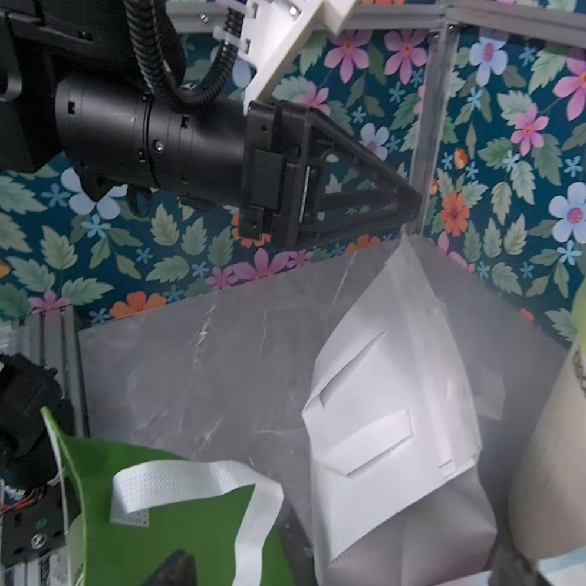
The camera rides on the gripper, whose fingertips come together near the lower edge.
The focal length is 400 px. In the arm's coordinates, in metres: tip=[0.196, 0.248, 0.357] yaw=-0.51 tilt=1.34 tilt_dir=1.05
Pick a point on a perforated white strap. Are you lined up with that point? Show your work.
Perforated white strap: at (151, 484)
Spot straight below the gripper: below the picture
Offset right in the picture ≈ -0.105 m
Offset up in the picture ≈ 0.089 m
Picture right, in the arm's axes = (cos(yaw), sin(yaw)) = (cos(-0.51), sin(-0.51)) = (0.873, -0.488)
Picture up, in the arm's axes = (-sin(yaw), cos(yaw)) = (0.488, 0.873)
Move = offset right × picture right + offset up × picture up = -0.105 × (0.873, -0.488) + 0.089 × (0.488, 0.873) = (-0.048, 0.129) m
New position = tip + move = (0.196, 0.248) + (-0.048, 0.129) = (0.148, 0.377) m
Distance to move = √((-0.048)² + 0.129²) = 0.138 m
Lined up (within 0.02 m)? 0.138 ≥ 0.02, so no
